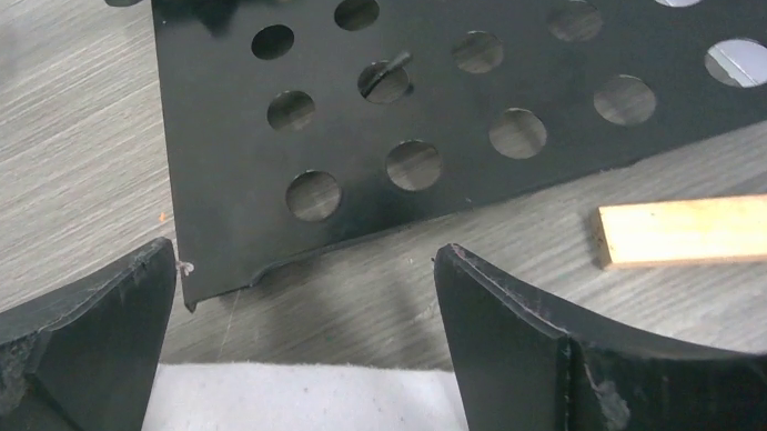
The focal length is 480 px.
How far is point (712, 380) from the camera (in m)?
0.05
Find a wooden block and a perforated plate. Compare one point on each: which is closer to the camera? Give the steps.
Wooden block: pixel (697, 229), depth ≈ 19.2 cm
Perforated plate: pixel (470, 69), depth ≈ 22.2 cm
Compare the depths: 19.2 < 22.2
Closer: wooden block
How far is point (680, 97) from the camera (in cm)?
18.5
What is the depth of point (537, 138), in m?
0.20
